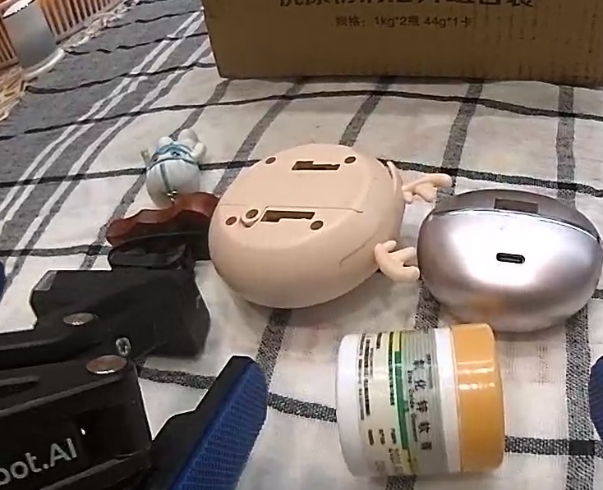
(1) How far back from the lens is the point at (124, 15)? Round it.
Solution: 49 cm
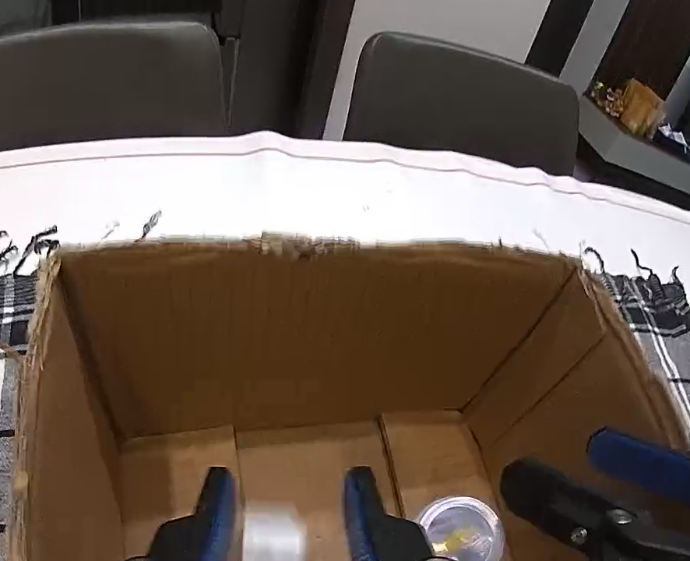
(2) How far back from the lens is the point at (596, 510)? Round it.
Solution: 11 cm
